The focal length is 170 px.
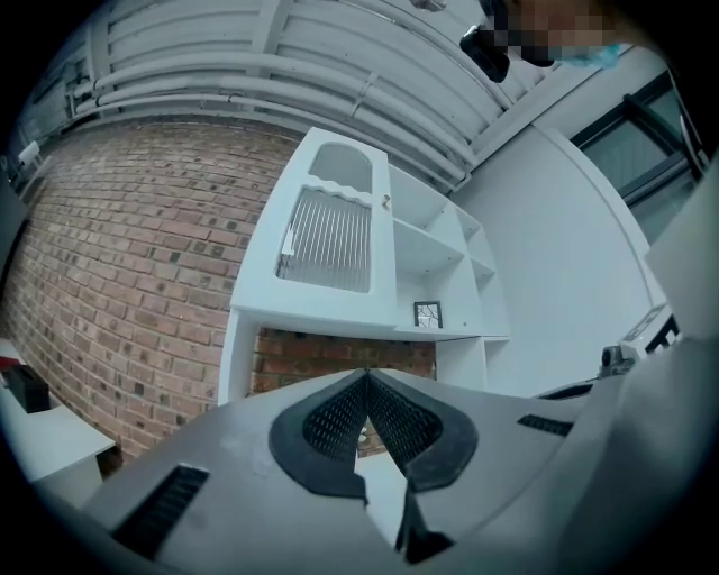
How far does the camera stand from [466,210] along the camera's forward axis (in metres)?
1.297

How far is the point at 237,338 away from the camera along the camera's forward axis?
237 mm

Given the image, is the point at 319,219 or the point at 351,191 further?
the point at 351,191

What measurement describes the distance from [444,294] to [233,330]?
0.715 meters

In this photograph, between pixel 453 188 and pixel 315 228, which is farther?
pixel 453 188

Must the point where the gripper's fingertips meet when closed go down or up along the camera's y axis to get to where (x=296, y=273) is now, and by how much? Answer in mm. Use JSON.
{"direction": "up", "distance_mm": 77}

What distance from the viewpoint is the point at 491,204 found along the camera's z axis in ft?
3.545

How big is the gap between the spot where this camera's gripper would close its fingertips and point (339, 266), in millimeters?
245

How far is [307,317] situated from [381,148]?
1340mm

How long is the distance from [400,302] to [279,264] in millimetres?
523

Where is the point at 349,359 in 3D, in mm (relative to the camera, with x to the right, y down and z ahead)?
(-44, 265, 584)

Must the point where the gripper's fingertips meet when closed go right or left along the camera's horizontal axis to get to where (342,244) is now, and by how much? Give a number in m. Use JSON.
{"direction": "left", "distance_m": 0.050}

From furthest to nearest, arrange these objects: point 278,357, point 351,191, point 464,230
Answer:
point 464,230 > point 278,357 > point 351,191

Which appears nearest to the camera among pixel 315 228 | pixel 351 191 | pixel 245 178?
pixel 315 228

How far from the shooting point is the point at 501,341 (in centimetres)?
62.8

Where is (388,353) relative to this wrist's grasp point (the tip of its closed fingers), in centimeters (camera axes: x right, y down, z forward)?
(9.8, 21.7, 55.0)

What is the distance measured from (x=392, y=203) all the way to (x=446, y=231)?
0.290m

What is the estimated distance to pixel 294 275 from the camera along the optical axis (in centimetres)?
28.8

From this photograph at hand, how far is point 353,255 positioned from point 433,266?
0.492 m

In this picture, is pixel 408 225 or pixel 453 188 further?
pixel 453 188

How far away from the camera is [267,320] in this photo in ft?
1.098

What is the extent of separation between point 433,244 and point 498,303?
48.4 centimetres

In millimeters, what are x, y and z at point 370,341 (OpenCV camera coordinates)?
(31, 216, 642)

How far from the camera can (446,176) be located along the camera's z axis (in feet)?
3.986

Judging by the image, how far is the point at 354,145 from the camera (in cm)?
48.9

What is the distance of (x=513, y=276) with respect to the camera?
87.9 cm

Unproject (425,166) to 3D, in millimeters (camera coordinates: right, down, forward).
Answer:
(497, -948, 1128)
